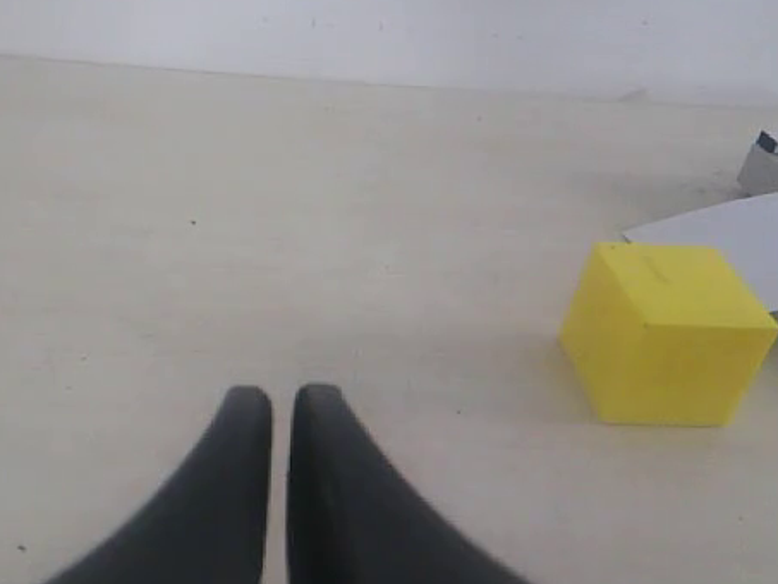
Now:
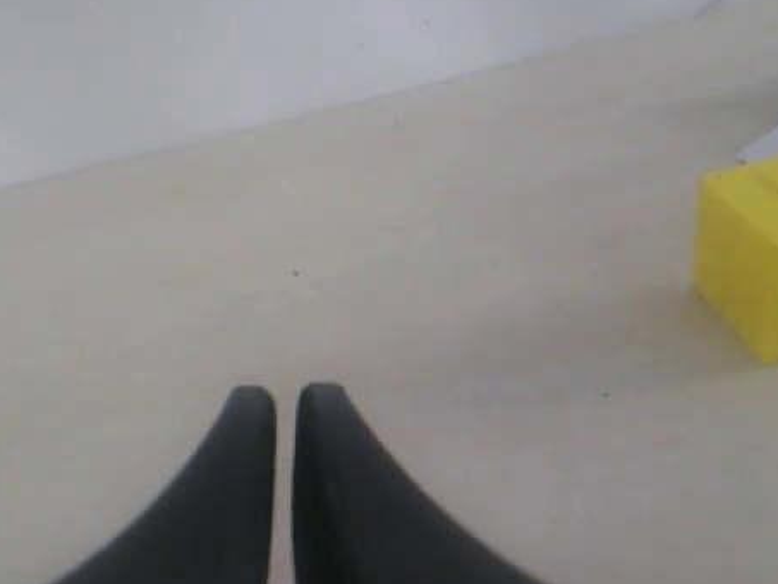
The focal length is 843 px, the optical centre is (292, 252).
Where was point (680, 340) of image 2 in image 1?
[536, 384]
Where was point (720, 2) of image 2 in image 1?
[642, 93]
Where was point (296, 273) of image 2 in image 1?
[197, 226]
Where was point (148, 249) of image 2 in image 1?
[52, 159]
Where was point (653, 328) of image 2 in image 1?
[515, 367]
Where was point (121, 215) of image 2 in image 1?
[30, 117]
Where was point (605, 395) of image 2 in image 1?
[459, 415]
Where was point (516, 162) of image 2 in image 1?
[429, 182]
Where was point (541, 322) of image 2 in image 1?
[418, 334]
